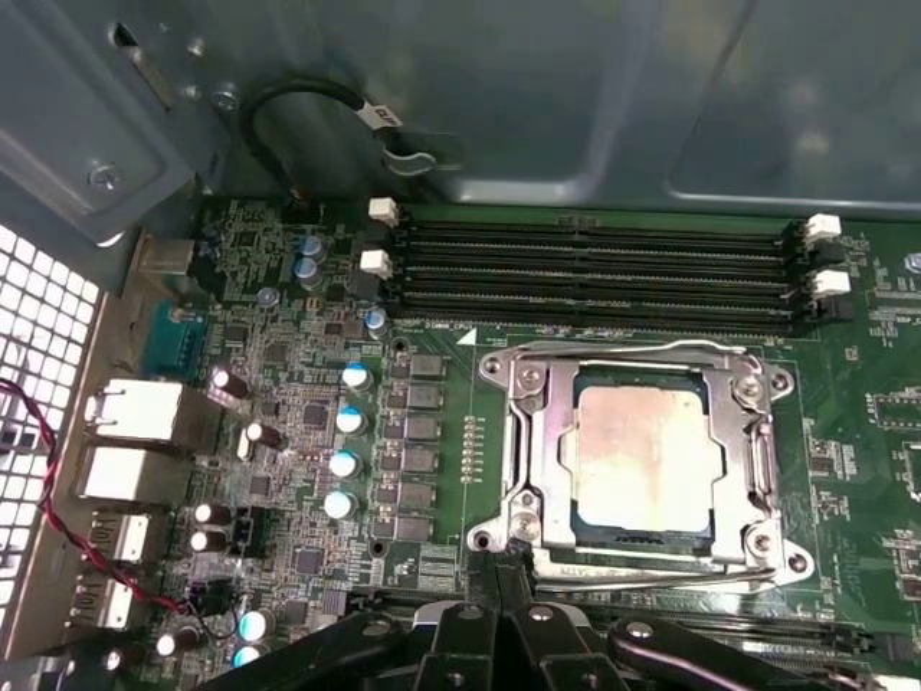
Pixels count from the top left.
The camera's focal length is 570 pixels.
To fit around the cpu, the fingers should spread 4.9 cm.
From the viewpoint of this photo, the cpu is 17.6 cm away.
